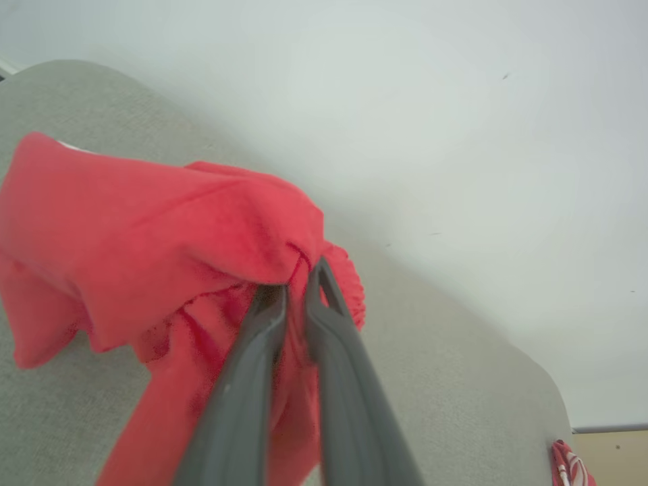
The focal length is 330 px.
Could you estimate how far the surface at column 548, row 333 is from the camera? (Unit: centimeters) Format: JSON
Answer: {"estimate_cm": 90.2}
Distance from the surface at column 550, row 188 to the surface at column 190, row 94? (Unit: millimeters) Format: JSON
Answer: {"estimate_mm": 601}
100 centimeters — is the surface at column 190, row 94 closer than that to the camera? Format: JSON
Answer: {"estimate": true}
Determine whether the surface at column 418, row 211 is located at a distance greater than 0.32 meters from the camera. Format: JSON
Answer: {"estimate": true}
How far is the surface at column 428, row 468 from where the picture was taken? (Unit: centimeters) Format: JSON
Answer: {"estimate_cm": 36.6}
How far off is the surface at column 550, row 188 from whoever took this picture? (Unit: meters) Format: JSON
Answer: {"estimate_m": 0.578}
